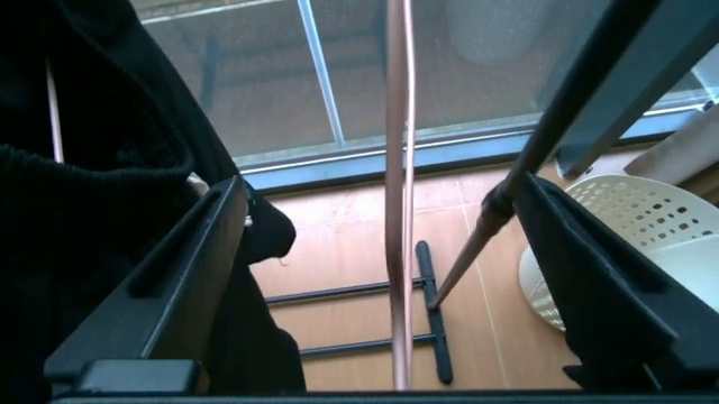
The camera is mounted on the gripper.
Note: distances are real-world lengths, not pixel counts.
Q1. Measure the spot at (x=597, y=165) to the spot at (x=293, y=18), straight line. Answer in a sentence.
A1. From the spot at (x=597, y=165) to the spot at (x=293, y=18) it is 112.0 centimeters.

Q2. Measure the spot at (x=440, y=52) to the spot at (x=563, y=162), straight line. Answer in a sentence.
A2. From the spot at (x=440, y=52) to the spot at (x=563, y=162) it is 62.1 centimeters.

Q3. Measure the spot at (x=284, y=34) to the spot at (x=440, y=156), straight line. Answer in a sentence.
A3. From the spot at (x=284, y=34) to the spot at (x=440, y=156) it is 66.3 centimeters.

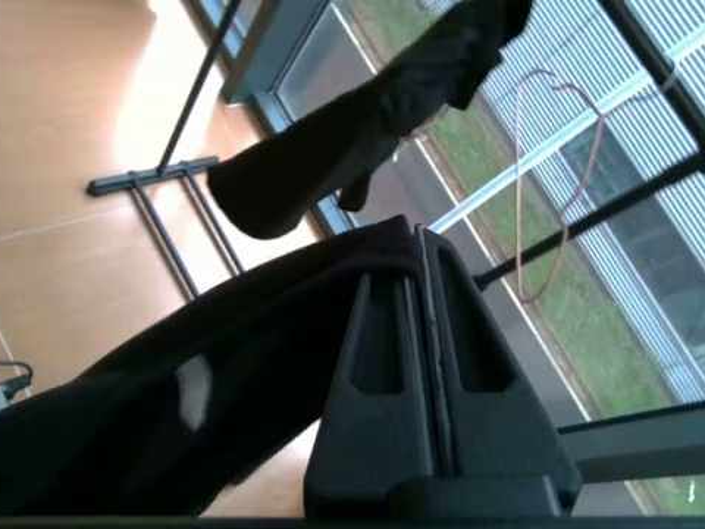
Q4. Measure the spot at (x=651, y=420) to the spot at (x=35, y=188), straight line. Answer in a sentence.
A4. From the spot at (x=651, y=420) to the spot at (x=35, y=188) it is 169.9 centimeters.

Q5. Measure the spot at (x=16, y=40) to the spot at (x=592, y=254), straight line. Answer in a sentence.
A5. From the spot at (x=16, y=40) to the spot at (x=592, y=254) it is 173.6 centimeters.

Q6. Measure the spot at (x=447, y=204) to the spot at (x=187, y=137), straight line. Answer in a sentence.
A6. From the spot at (x=447, y=204) to the spot at (x=187, y=137) it is 88.7 centimeters.

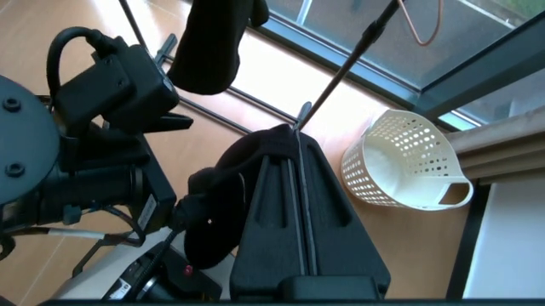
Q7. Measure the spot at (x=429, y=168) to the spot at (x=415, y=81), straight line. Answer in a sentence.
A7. From the spot at (x=429, y=168) to the spot at (x=415, y=81) it is 50.5 centimeters.

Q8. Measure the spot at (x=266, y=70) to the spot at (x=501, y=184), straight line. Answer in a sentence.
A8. From the spot at (x=266, y=70) to the spot at (x=501, y=184) it is 130.3 centimeters.

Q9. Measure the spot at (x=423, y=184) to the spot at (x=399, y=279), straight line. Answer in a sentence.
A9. From the spot at (x=423, y=184) to the spot at (x=399, y=279) it is 47.3 centimeters.

